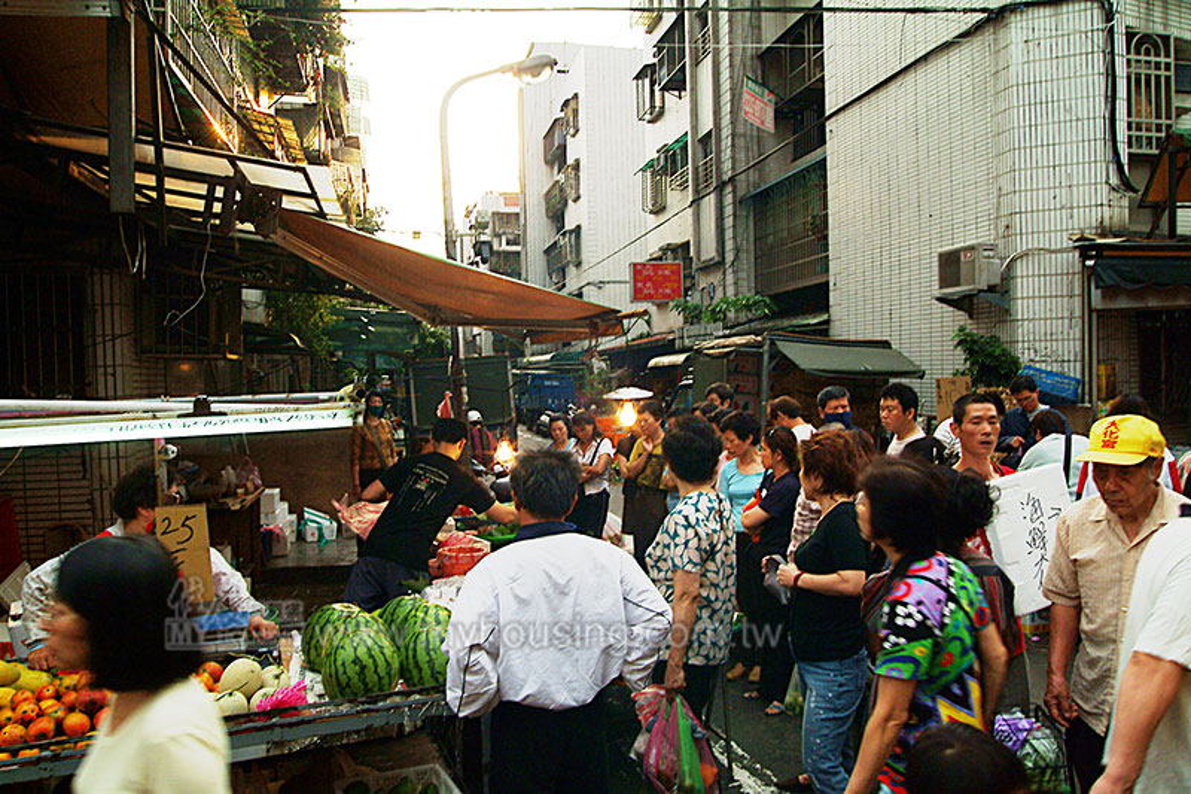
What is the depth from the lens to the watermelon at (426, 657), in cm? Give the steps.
Edges: (424, 628), (423, 690)
Physical span across the view ~ 29.4 cm
Span in the image = sqrt((424 - 423)**2 + (690 - 628)**2) = 62 px
Focal length ~ 740 px
Depth = focal length * physical span / span in the image = 740 * 29.4 / 62 = 350.9 cm
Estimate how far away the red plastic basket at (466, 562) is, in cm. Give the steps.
Edges: (437, 558), (489, 553)
Physical span across the view ~ 38.3 cm
Span in the image = sqrt((489 - 437)**2 + (558 - 553)**2) = 52 px
Depth = focal length * physical span / span in the image = 740 * 38.3 / 52 = 545.0 cm
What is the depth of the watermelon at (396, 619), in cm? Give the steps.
Edges: (387, 629), (426, 599)
Physical span across the view ~ 25.2 cm
Span in the image = sqrt((426 - 387)**2 + (629 - 599)**2) = 49 px
Depth = focal length * physical span / span in the image = 740 * 25.2 / 49 = 380.6 cm
